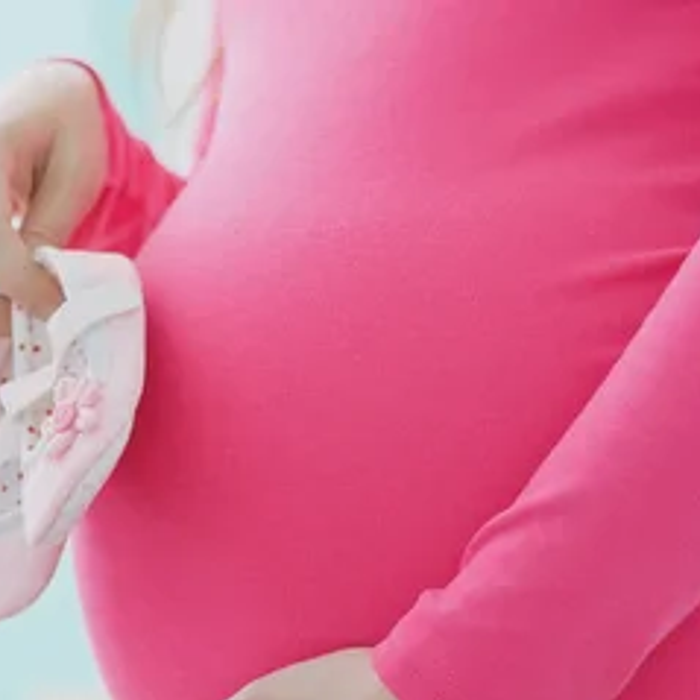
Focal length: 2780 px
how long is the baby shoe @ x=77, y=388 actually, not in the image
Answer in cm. 10.3 centimeters
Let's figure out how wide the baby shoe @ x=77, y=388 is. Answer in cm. 4.6 centimeters
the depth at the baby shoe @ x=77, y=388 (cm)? 95.4 centimeters
